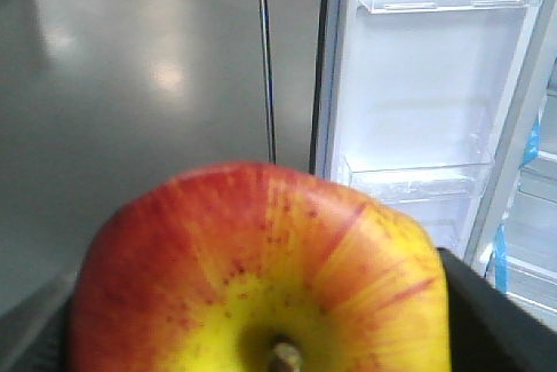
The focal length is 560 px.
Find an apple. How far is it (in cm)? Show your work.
Location: (259, 305)
Endpoints: (73, 299), (447, 299)
Apparent span = 447 - 73 = 374 px
True span: about 6.1 cm
Distance from the camera = focal length * true span / apparent span = 560 * 6.1 / 374 = 9.1 cm
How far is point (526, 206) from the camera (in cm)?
163.4
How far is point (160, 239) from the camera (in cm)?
8.9
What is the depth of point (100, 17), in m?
3.49
